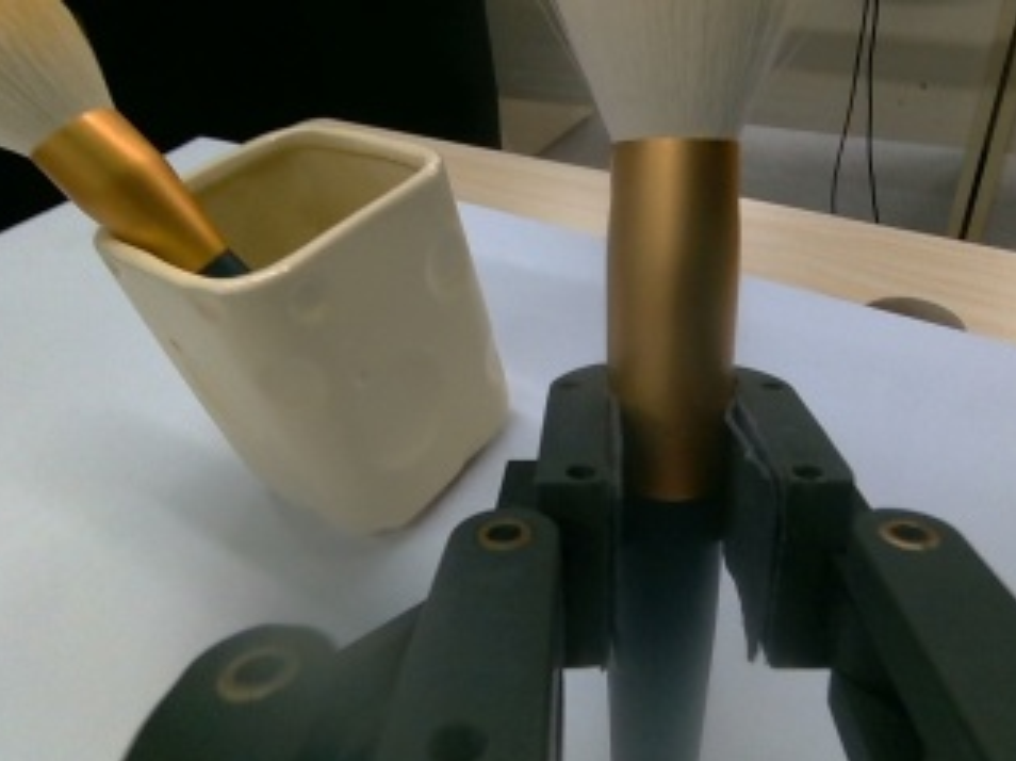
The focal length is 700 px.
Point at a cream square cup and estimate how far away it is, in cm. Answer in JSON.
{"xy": [333, 356], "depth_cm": 18.7}
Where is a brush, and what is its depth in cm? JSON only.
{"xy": [17, 91], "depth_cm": 16.6}
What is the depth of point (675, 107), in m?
0.070
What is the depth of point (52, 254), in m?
0.430
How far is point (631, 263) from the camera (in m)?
0.077
